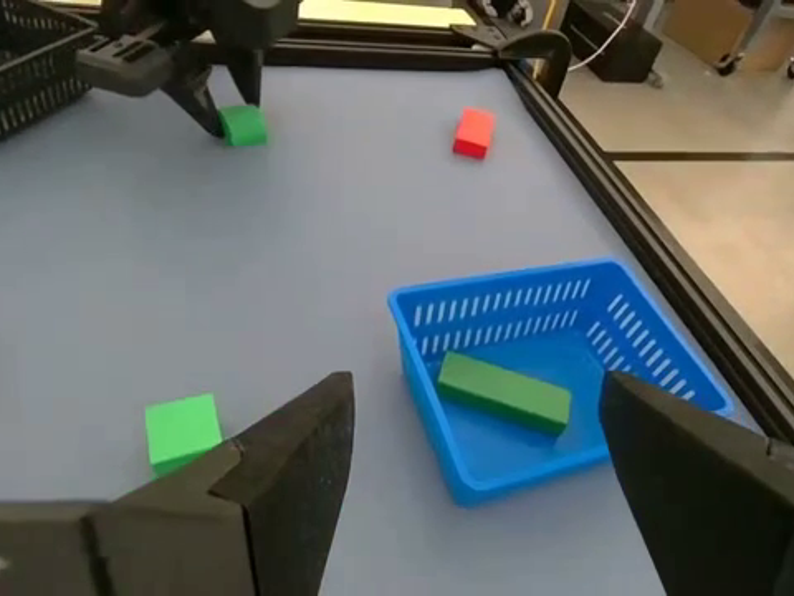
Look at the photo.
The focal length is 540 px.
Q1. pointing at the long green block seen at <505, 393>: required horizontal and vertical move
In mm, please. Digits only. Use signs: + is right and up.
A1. (+33, -96)

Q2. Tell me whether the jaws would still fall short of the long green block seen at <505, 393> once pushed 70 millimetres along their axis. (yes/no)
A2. yes

